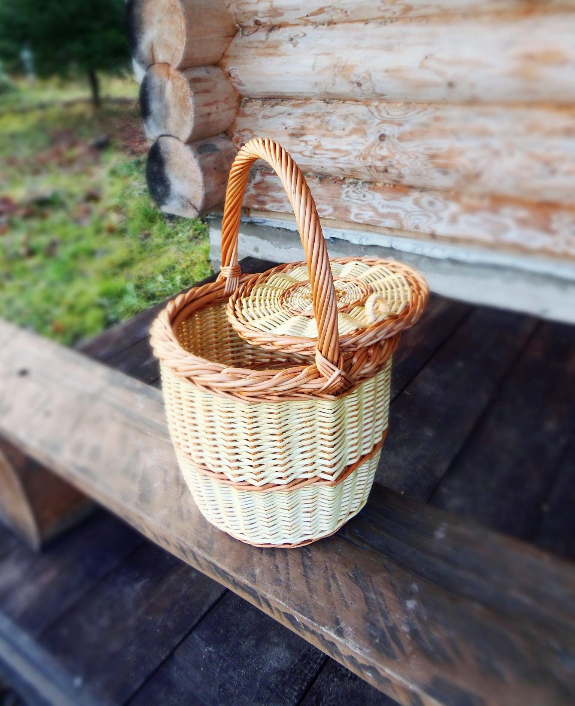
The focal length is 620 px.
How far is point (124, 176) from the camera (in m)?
1.096
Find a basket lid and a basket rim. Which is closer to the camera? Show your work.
Basket lid: at (356, 297), depth ≈ 74.8 cm
Basket rim: at (250, 377), depth ≈ 61.0 cm
Depths: 61.0 < 74.8
Closer: basket rim
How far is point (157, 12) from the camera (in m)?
1.035
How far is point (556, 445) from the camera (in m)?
0.954
